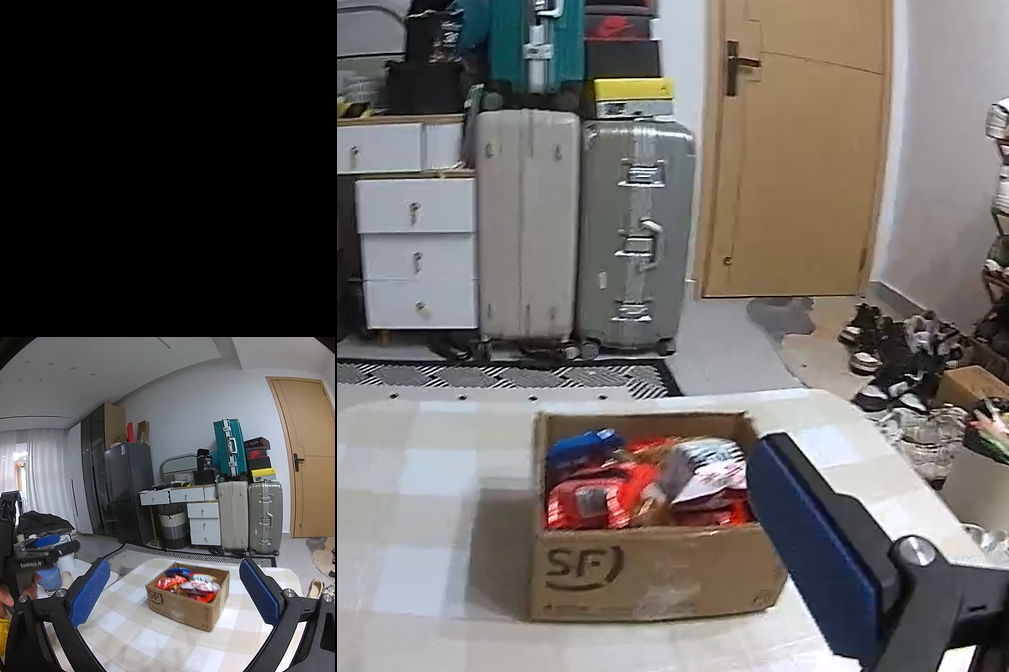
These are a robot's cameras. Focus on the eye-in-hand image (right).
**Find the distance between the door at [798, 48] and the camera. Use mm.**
2106 mm.

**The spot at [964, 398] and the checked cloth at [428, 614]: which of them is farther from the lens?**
The spot at [964, 398].

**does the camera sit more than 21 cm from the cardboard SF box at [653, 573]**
Yes.

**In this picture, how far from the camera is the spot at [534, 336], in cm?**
169.5 cm.

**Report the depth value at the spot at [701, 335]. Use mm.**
2080 mm.

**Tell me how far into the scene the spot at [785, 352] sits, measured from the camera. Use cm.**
202.3 cm.

